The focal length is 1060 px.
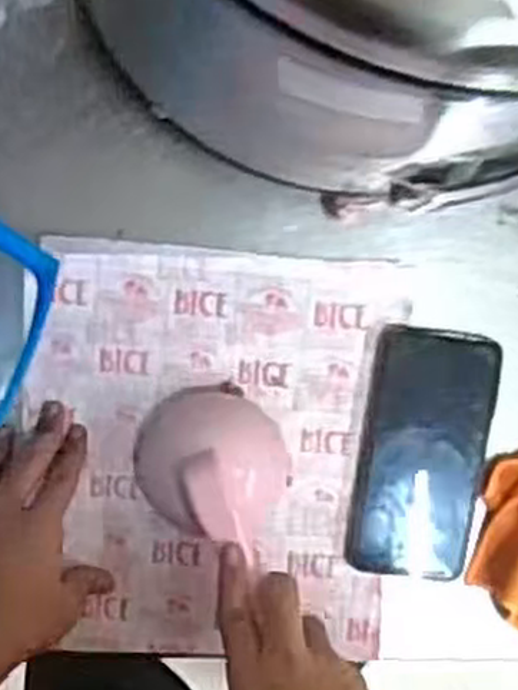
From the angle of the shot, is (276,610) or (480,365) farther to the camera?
(480,365)

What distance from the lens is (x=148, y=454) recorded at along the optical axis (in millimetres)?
716

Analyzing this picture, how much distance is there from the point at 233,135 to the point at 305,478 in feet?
0.743

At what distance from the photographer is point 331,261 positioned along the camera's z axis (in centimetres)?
73.1

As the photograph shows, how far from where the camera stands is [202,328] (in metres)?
0.716

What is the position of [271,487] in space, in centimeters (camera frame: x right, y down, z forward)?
(0.8, 9.4, 70.0)

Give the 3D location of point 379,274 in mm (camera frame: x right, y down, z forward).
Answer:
(78, -44, 734)

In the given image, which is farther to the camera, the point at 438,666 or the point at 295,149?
the point at 438,666

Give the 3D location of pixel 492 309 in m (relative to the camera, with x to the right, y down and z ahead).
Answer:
(0.153, -0.020, 0.741)

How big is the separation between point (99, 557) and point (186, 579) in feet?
0.205

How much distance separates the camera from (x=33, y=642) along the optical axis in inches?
23.36

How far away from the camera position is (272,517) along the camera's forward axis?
72.1 cm

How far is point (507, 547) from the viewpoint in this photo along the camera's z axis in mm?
732

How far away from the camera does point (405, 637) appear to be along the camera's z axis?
1535 millimetres

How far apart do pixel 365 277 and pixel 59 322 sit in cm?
20.5

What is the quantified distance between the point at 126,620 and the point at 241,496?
12.5 cm

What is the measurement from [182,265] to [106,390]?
9.6 centimetres

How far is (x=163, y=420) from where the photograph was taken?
719 millimetres

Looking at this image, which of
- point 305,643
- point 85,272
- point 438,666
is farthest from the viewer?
point 438,666

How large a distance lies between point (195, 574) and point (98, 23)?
35.5cm

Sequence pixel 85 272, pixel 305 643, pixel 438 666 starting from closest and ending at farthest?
pixel 305 643, pixel 85 272, pixel 438 666

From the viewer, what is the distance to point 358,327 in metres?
0.729

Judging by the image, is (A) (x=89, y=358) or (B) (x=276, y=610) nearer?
(B) (x=276, y=610)
